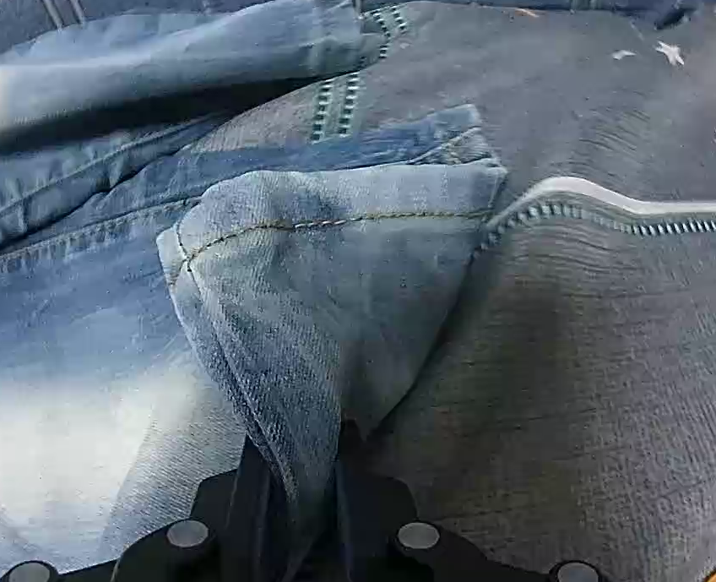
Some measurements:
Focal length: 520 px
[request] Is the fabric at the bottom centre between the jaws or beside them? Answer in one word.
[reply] Between
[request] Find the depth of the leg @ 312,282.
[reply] 11.4 cm.
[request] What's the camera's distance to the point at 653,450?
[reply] 12.1 cm.
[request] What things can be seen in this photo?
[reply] Faded blue denim clothing, a grey patterned cloth and a black gripper.
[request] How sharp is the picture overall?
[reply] Slightly soft and grainy
